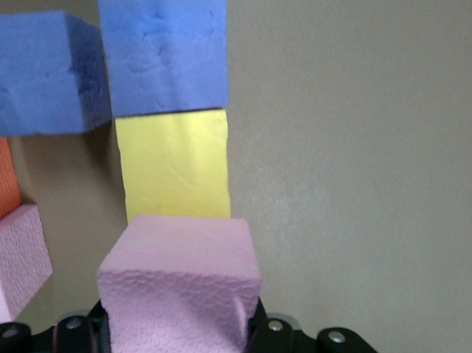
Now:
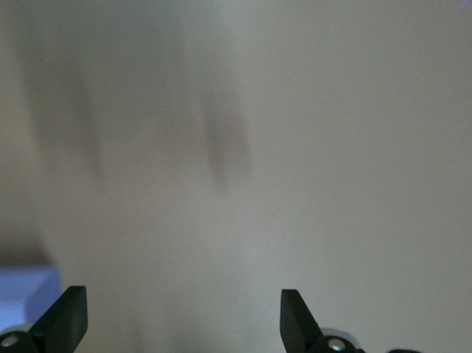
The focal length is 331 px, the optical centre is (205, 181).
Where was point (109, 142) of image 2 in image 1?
out of view
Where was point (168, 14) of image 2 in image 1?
out of view
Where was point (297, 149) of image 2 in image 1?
out of view
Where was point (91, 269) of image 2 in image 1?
[259, 17]
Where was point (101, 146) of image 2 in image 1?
out of view
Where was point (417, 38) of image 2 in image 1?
out of view
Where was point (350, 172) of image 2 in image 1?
out of view
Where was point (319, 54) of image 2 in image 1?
out of view
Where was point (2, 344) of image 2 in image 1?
on the gripper
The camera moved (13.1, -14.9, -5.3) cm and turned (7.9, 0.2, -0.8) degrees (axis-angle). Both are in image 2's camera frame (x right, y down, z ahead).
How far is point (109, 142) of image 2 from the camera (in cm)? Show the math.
In image 1: out of view, so can't triangulate
Estimated depth ≈ 26.0 cm
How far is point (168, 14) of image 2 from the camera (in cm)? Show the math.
In image 1: out of view, so can't triangulate
Estimated depth ≈ 24.6 cm
